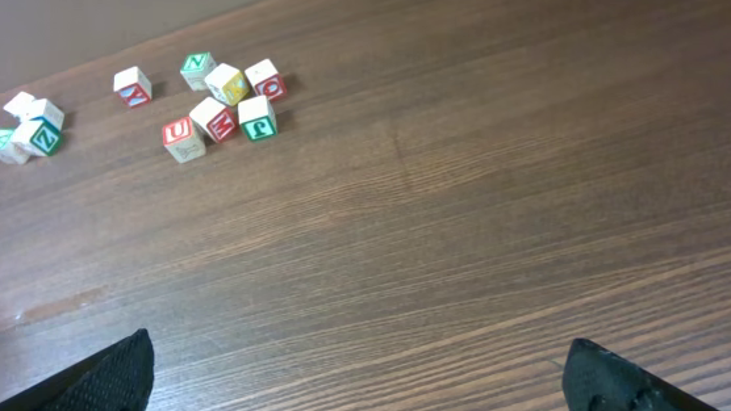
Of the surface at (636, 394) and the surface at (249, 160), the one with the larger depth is the surface at (249, 160).
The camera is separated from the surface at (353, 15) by 0.517 m.
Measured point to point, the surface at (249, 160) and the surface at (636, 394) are 0.395 m apart.
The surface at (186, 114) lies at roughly 0.480 m from the camera.
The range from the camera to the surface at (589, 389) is 0.086 m.
